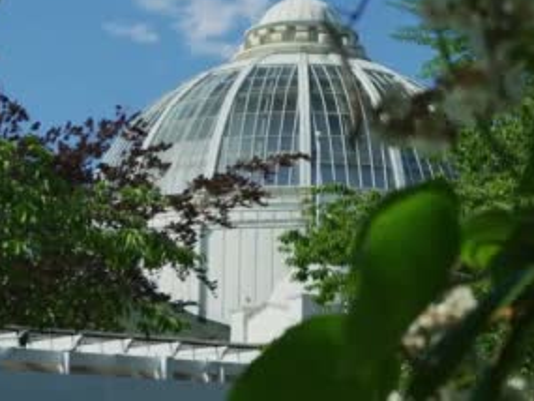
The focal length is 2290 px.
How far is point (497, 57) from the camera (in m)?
2.024
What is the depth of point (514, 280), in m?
2.118
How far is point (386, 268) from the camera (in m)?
2.030
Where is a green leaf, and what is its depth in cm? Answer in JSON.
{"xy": [401, 265], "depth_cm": 204.0}
